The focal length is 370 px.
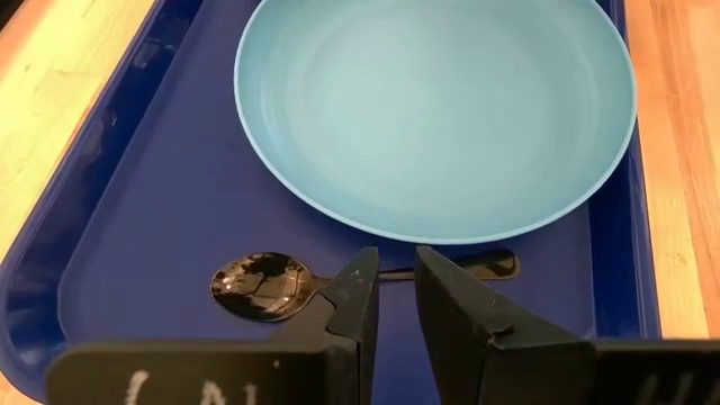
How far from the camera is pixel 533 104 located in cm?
24.8

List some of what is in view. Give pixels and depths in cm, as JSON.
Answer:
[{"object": "dark spoon", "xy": [258, 280], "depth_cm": 19.6}]

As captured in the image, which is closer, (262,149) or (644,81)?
(262,149)

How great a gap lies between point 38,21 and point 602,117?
0.437m

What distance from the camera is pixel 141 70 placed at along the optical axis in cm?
26.4

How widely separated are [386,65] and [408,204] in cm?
11.2

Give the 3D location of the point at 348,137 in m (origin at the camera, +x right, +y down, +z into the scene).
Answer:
(-0.010, -0.046, 0.245)

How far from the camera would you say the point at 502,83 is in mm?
258

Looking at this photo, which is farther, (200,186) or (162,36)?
(162,36)

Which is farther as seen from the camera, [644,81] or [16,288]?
[644,81]

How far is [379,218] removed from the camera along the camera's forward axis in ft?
0.684

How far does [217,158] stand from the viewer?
0.809 feet

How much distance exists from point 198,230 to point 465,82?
0.680 ft

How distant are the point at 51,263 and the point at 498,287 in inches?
10.37

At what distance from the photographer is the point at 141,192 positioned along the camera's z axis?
238 millimetres

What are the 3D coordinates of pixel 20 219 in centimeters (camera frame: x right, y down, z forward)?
(-21.8, 0.8, 23.0)

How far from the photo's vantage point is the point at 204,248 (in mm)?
222

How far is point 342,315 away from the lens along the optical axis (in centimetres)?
6.6
